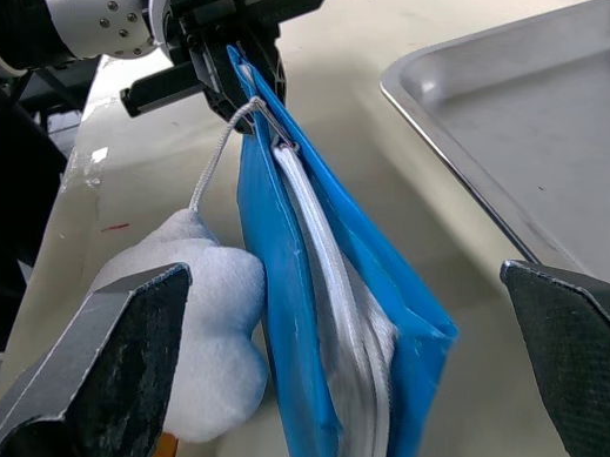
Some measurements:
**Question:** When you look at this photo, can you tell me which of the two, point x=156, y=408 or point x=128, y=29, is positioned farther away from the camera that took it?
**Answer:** point x=128, y=29

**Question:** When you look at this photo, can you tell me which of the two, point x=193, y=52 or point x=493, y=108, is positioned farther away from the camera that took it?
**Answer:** point x=493, y=108

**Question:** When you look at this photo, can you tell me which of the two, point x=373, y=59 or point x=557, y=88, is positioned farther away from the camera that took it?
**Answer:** point x=373, y=59

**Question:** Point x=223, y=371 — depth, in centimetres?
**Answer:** 12.7 centimetres

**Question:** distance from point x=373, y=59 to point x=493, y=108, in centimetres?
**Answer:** 11.6 centimetres

